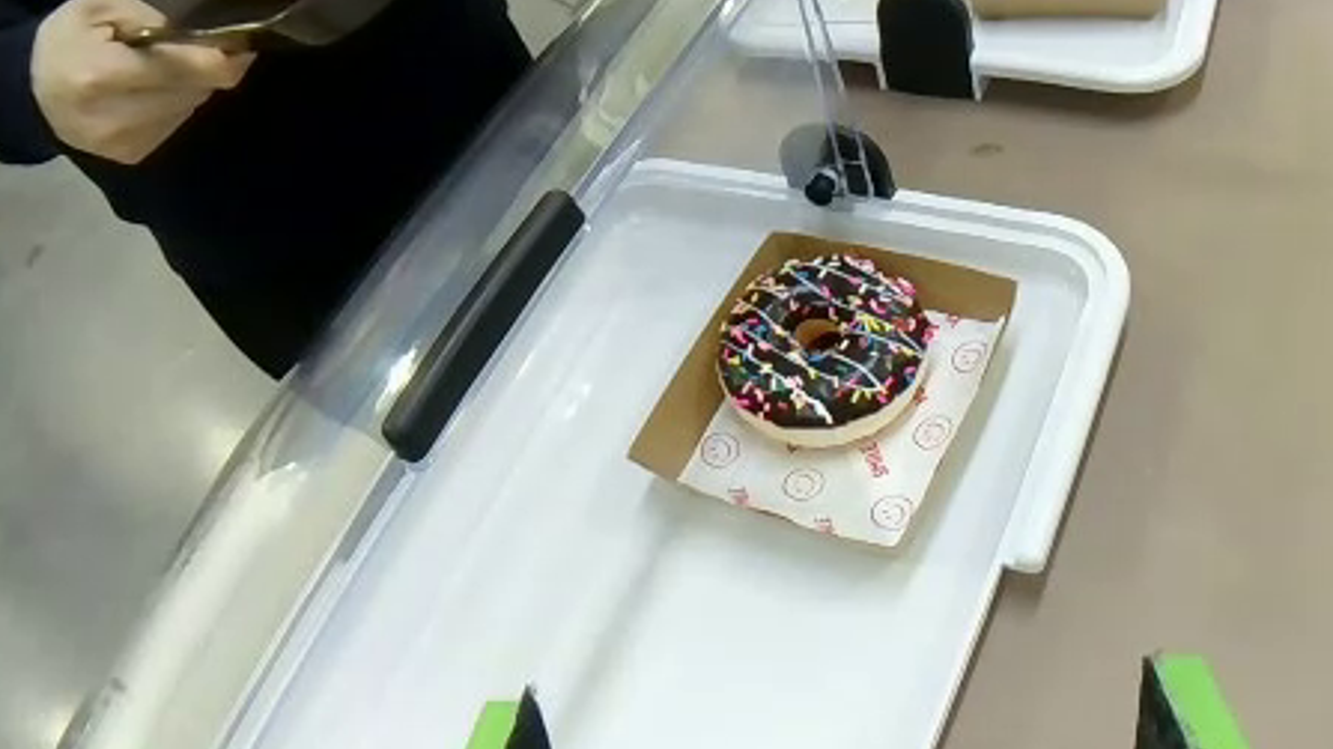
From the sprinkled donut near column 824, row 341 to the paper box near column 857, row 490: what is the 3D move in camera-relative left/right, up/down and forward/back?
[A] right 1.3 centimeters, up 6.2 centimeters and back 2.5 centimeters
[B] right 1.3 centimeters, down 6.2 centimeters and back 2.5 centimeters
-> B
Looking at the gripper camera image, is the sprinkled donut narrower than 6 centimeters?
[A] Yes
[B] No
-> B
